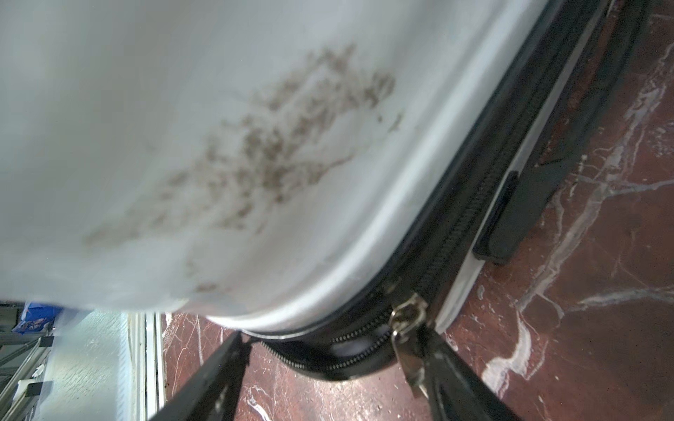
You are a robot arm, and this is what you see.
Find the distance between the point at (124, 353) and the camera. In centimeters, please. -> Roughly 45.0 cm from the viewpoint.
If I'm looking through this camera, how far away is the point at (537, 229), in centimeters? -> I'd estimate 17.5 cm.
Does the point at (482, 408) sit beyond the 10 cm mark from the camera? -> nope
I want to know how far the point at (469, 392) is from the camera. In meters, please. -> 0.064 m, roughly.
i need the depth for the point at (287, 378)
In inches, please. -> Roughly 9.8 in.
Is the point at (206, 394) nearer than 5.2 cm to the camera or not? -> nope
